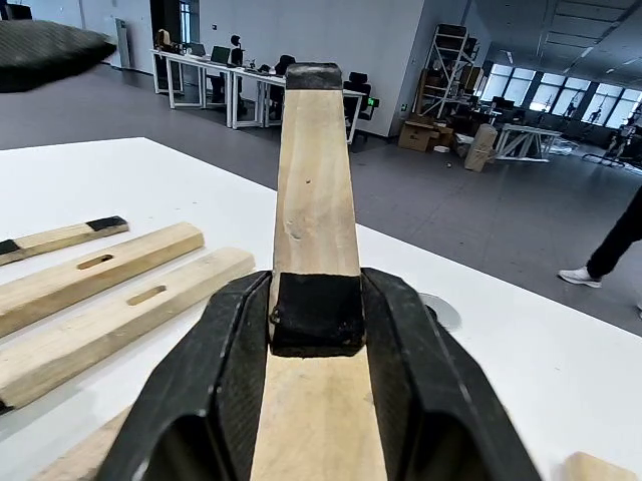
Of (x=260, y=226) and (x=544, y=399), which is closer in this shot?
(x=544, y=399)

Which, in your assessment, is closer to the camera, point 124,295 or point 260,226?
point 124,295

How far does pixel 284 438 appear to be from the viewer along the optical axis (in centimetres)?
16.9

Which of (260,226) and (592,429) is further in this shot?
(260,226)

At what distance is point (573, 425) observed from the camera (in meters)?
0.236

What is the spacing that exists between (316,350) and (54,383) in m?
0.204

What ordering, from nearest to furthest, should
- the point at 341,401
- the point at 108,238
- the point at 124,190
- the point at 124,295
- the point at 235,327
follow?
the point at 235,327, the point at 341,401, the point at 124,295, the point at 108,238, the point at 124,190

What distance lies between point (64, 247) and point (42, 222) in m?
0.068

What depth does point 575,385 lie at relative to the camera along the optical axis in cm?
27.2

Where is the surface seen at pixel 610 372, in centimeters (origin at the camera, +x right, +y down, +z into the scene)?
(28.3, 11.0, 29.2)

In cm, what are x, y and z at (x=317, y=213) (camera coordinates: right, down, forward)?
(0.0, -1.6, 10.9)

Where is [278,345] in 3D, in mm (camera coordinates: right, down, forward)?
(-12, 25, 87)

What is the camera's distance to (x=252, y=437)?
0.068m

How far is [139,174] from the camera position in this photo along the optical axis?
1.672ft

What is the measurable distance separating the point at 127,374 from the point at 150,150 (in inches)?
21.36

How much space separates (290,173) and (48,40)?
0.092 m

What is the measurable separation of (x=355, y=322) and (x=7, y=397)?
21.4 centimetres

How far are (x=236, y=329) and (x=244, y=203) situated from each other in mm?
440

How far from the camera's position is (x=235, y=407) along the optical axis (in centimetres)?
6.0

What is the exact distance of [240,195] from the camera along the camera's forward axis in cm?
50.5

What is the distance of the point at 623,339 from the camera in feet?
1.111

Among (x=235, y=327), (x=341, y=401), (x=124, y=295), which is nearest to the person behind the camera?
(x=235, y=327)

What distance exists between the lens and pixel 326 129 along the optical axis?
127 mm
